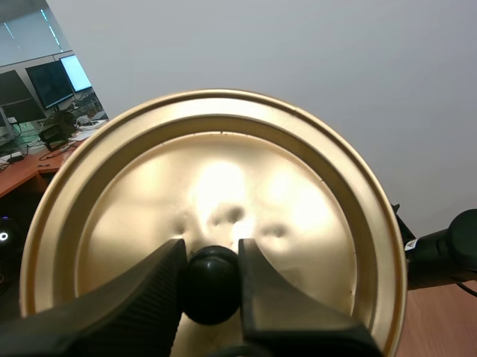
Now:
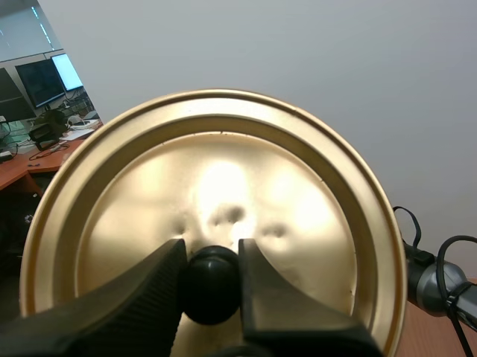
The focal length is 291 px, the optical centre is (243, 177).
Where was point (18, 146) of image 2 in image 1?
[28, 146]
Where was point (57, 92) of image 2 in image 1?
[66, 93]
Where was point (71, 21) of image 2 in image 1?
[80, 21]
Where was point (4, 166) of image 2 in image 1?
[15, 167]
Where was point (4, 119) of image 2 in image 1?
[14, 120]
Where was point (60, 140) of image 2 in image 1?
[69, 140]
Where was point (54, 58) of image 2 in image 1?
[63, 59]
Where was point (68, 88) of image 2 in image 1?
[76, 89]
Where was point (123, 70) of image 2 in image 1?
[130, 69]
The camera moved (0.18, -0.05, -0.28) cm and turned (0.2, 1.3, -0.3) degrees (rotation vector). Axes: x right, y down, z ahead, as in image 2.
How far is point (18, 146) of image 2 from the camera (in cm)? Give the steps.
Match in image 1: (28, 146)
Lens distortion: small
Without the rotation = (28, 146) rotated by (-0.2, -1.3, 0.3) degrees = (18, 145)
Parallax in y = 145 − 146 = -1 px, too small to triangulate
Depth ≈ 236.4 cm
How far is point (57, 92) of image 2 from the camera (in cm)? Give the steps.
Match in image 1: (66, 93)
Lens distortion: small
Without the rotation = (66, 93) rotated by (-0.2, -1.3, 0.3) degrees = (57, 92)
Parallax in x = 57 − 57 = 0 px, too small to triangulate
Depth ≈ 268.8 cm
